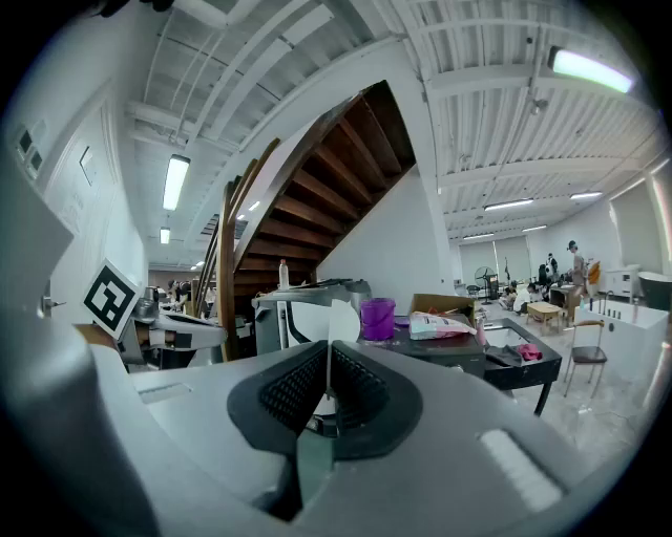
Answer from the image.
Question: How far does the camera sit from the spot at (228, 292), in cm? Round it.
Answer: 147 cm

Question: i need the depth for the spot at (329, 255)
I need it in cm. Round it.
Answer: 232 cm

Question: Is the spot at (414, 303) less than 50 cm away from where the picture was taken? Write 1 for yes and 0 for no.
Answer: 0

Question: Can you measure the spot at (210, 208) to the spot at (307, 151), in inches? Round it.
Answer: 81 in

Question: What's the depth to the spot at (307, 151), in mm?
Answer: 985 mm

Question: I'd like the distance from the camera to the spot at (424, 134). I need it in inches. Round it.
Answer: 43 in

